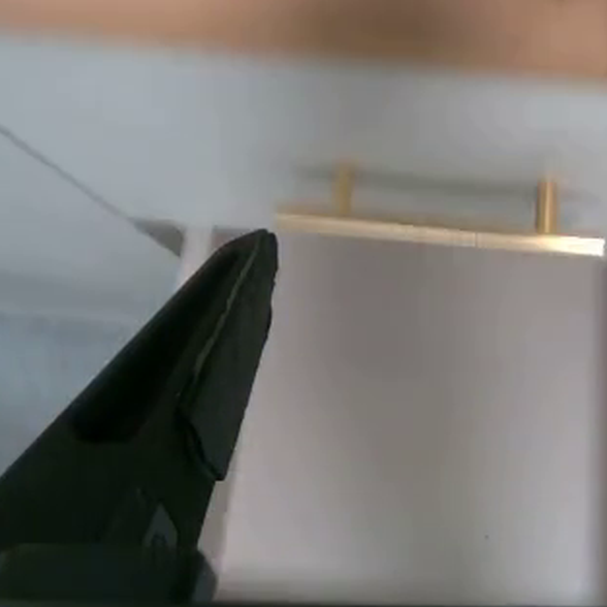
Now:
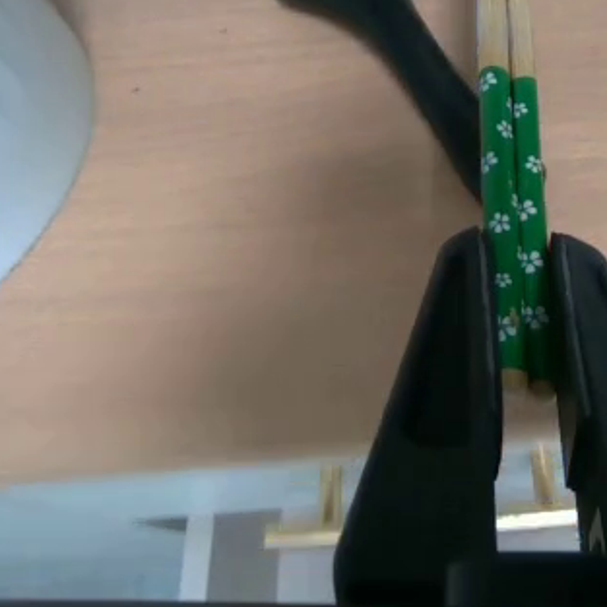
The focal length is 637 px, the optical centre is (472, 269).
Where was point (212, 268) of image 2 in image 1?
out of view
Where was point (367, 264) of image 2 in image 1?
out of view
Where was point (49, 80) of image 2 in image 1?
out of view
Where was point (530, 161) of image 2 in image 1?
out of view
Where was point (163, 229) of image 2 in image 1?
out of view
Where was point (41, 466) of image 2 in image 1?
[84, 9]
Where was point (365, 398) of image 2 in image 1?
[412, 6]
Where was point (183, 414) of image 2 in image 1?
out of view
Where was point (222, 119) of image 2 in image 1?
out of view
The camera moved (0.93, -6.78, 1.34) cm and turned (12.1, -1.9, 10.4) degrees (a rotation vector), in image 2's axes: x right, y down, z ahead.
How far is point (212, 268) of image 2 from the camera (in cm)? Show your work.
Match in image 1: out of view, so can't triangulate
Estimated depth: about 19.9 cm
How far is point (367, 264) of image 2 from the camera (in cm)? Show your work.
Match in image 1: out of view, so can't triangulate
Estimated depth: about 19.8 cm
